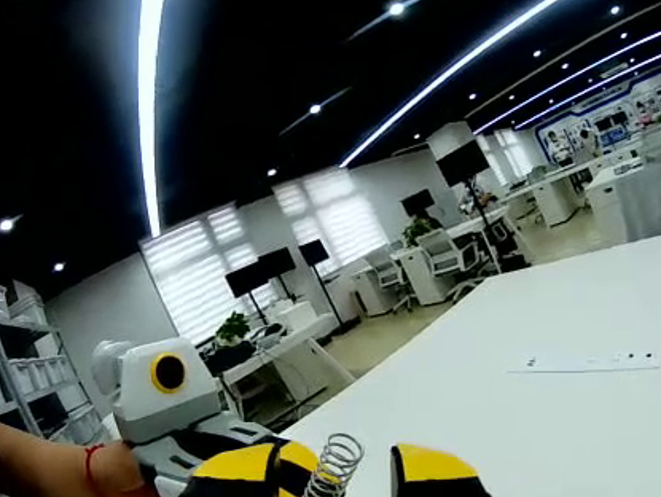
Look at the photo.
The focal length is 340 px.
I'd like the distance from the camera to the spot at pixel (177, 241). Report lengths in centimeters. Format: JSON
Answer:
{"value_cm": 461}
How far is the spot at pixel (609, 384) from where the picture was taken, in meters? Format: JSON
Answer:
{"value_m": 0.32}
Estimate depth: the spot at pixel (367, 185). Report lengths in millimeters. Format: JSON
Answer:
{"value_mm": 6194}
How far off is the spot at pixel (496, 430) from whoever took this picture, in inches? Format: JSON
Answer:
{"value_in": 15}
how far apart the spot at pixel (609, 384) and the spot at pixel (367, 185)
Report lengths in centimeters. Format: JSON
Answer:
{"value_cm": 604}
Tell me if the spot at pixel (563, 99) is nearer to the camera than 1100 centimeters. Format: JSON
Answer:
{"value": true}
